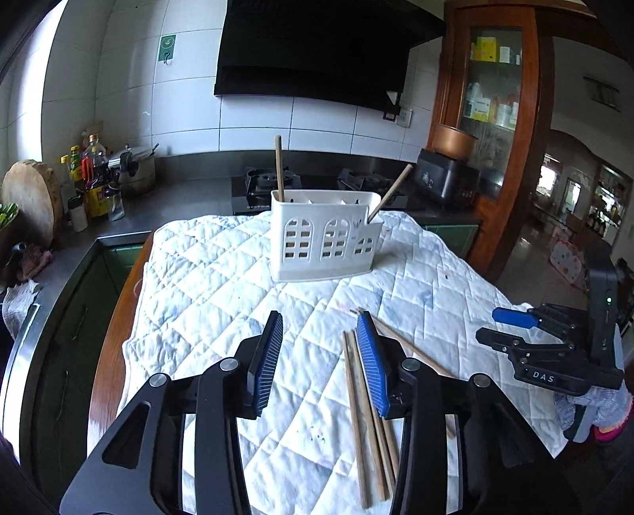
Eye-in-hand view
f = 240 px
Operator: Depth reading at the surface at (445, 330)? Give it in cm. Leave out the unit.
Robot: 35.2
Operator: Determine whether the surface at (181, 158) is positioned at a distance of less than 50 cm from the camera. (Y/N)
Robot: N
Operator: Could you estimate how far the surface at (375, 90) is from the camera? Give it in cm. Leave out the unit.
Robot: 97.6
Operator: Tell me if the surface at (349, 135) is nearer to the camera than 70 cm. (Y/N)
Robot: N
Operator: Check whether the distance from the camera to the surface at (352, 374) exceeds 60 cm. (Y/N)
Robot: N
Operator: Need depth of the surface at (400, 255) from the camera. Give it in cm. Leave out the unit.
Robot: 54.2
